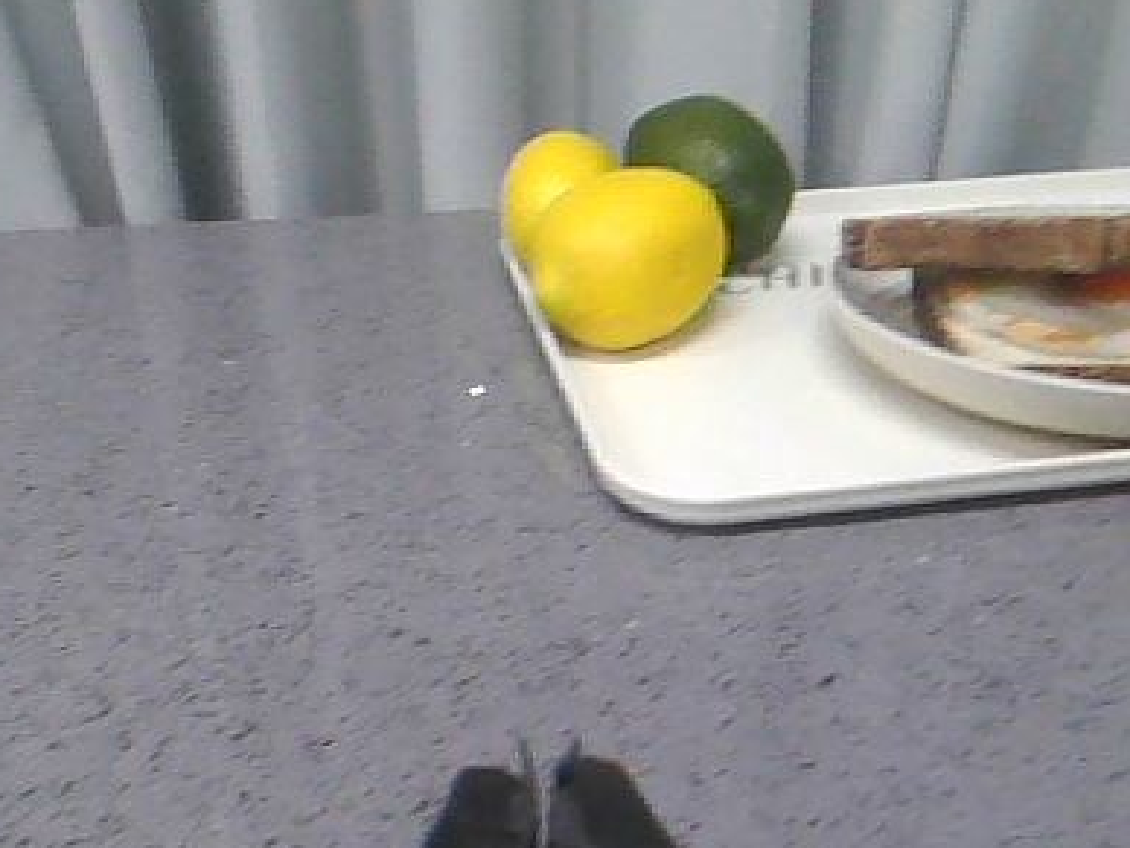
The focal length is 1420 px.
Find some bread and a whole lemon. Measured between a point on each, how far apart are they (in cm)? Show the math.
Bread: pixel (1029, 240), depth ≈ 46.4 cm
Whole lemon: pixel (633, 240), depth ≈ 50.7 cm
Offset in the image plane ≈ 12.5 cm
Depth offset = 50.7 - 46.4 = 4.3 cm
Total distance = √(offset in the image plane² + depth offset²) = √(12.5² + 4.3²) = 13.2 cm
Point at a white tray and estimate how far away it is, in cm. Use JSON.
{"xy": [749, 415], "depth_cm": 48.9}
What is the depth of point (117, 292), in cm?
60.2
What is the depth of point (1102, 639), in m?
0.38
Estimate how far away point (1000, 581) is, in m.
0.40
